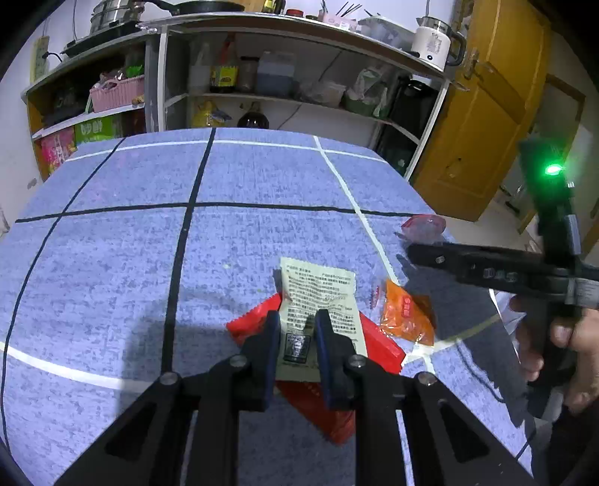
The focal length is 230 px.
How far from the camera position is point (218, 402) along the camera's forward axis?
55 mm

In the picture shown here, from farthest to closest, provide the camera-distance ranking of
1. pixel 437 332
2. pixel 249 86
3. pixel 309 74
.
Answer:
pixel 309 74, pixel 249 86, pixel 437 332

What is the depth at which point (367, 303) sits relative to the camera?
0.515 ft

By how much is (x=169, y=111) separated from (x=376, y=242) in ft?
2.964

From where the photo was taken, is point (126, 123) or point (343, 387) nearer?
point (343, 387)

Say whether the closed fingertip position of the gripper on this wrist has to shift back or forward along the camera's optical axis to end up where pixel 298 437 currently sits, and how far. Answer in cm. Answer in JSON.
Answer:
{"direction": "back", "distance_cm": 4.0}

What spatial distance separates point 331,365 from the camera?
0.079 metres

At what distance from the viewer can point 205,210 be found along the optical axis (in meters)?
0.188

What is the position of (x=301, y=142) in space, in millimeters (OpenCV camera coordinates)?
(9, -181, 333)

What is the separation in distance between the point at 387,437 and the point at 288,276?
4.33 inches

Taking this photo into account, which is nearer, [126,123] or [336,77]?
[126,123]

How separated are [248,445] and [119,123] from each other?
39.92 inches

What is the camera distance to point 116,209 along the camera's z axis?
167mm

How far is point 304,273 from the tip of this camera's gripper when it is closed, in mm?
30

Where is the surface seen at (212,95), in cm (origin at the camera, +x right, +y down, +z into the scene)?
(-35.9, -68.9, 75.7)

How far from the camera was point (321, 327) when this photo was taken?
0.104 metres

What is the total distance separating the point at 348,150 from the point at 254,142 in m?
0.160

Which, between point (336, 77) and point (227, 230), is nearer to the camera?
point (227, 230)

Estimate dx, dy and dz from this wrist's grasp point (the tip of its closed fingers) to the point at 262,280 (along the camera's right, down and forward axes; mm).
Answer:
(-22, -19, 22)

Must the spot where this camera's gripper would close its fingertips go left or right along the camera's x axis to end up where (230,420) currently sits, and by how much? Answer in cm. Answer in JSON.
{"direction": "left", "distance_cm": 1.8}

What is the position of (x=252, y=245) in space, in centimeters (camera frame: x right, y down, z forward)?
(-3.3, -0.8, 17.2)

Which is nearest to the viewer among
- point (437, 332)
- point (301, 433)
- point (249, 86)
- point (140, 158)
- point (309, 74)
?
point (301, 433)

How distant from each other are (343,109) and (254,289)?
103.8 cm

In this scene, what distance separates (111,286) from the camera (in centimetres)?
11.9

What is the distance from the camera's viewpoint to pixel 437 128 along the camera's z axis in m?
0.792

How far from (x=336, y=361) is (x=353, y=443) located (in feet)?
0.210

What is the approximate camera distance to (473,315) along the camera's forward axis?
16.7cm
